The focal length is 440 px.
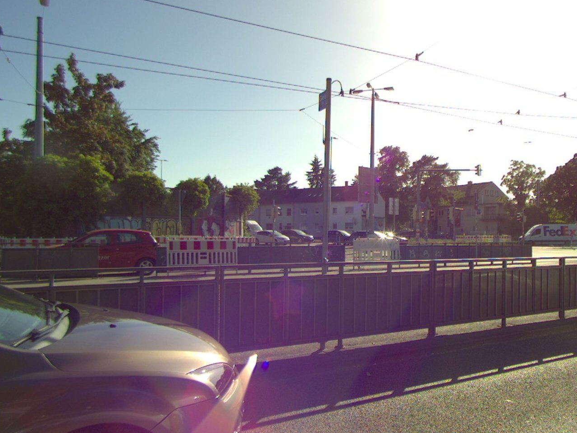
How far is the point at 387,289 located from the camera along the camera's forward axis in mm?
5411

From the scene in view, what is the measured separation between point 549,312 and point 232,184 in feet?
83.5

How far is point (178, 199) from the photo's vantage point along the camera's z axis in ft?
82.6

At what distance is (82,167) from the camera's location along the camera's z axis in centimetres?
2146

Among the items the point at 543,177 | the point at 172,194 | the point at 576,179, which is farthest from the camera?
the point at 543,177

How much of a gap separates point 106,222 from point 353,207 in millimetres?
58912

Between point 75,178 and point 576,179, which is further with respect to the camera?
point 576,179

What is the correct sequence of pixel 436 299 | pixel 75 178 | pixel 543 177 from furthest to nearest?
pixel 543 177
pixel 75 178
pixel 436 299

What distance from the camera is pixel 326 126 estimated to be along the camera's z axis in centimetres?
507

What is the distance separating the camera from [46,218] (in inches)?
830

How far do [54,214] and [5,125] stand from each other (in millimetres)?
7429

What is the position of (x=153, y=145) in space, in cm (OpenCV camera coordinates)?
(-1511, -775, 5324)

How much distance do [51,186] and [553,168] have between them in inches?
2687

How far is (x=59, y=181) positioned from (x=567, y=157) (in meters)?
70.5

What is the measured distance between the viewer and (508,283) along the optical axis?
638cm

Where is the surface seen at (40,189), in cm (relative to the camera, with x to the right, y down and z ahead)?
(-1051, -110, 2050)

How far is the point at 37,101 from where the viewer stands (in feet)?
69.6

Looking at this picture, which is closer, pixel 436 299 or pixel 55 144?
pixel 436 299

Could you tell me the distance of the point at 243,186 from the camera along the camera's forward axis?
1196 inches

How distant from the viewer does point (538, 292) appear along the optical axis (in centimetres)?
663

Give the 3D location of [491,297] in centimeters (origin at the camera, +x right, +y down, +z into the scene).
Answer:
(299, 114, 623)

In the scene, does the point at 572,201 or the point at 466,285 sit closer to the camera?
the point at 466,285

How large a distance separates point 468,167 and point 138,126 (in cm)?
3703
